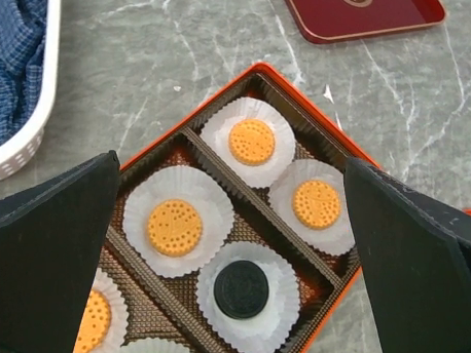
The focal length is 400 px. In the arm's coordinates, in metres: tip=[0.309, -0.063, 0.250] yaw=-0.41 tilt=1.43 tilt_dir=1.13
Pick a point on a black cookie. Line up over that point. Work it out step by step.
Black cookie: pixel (242, 283)
Spot straight below the gripper: (175, 270)
Gap right in the image: about 0.058 m
Gap up in the image: about -0.008 m
Image right, in the arm's axes = (cos(yaw), sin(yaw)) = (cos(-0.41), sin(-0.41)) = (0.917, -0.399)
Image up, in the arm's axes = (-sin(yaw), cos(yaw)) = (0.399, 0.917)
Move = gap right * image right + gap up * image up = 0.058 * (0.917, -0.399) + (-0.008) * (0.399, 0.917) = (0.050, -0.030) m
Target = tip + move = (0.309, -0.063) + (0.050, -0.030) = (0.359, -0.093) m
Distance to move = sqrt(0.050^2 + (-0.030)^2) = 0.058 m
Lined up before the move (within 0.02 m)? 0.058 >= 0.02, so no
